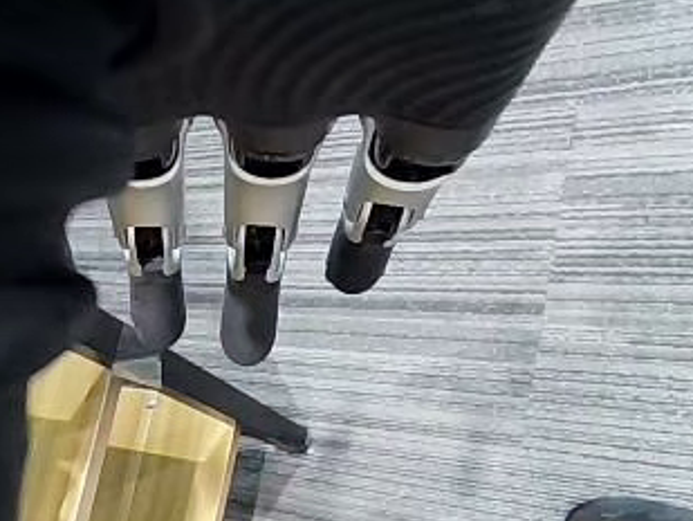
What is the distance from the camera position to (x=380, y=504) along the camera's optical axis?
0.58 m

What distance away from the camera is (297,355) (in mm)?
652

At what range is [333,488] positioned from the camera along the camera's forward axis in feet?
1.95

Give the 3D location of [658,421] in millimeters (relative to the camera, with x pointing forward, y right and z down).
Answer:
(555, 231, 125)

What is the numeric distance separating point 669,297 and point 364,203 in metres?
0.51

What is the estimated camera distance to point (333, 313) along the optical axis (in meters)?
0.66

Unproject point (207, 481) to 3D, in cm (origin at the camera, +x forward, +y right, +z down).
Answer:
(53.1, -11.2, 18.3)

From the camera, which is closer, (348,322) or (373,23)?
(373,23)

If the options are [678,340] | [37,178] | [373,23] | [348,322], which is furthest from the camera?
[348,322]

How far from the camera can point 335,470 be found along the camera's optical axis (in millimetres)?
599

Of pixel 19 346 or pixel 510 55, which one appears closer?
pixel 19 346

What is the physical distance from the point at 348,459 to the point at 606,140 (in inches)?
13.68

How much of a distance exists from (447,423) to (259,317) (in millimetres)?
450

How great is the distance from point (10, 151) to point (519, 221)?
0.62 m

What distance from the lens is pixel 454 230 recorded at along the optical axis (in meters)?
0.66

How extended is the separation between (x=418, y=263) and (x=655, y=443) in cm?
23.7

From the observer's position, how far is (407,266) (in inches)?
25.82

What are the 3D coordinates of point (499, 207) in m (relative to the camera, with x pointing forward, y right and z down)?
(0.654, 0.129, -0.042)

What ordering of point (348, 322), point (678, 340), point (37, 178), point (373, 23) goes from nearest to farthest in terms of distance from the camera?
point (37, 178), point (373, 23), point (678, 340), point (348, 322)

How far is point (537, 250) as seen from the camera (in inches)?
24.80

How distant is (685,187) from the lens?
62.0 centimetres

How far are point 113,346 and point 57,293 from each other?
1.136ft

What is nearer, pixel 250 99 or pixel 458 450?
pixel 250 99
